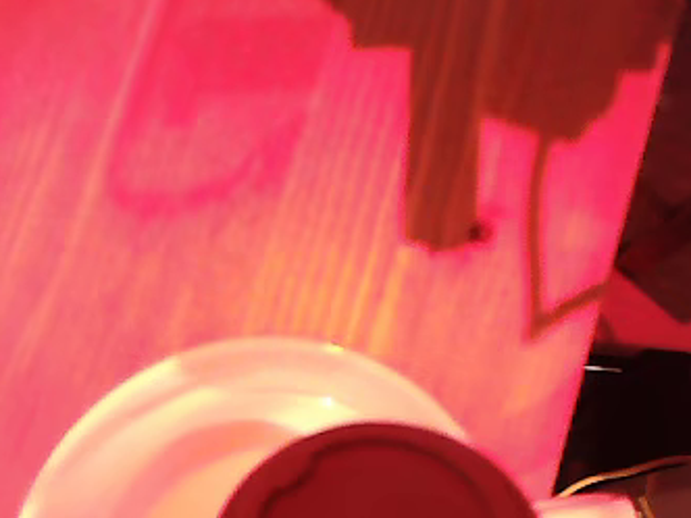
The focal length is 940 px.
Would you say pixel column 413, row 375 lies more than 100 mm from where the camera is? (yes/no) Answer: yes
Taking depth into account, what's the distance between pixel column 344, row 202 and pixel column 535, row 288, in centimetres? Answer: Best guess: 5.4 cm.
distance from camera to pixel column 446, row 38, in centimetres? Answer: It's about 26.0 cm away.
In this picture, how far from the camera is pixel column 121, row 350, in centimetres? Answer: About 23.4 cm from the camera.
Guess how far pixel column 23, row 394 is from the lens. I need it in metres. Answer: About 0.230 m.
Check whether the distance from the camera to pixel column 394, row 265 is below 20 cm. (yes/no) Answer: no
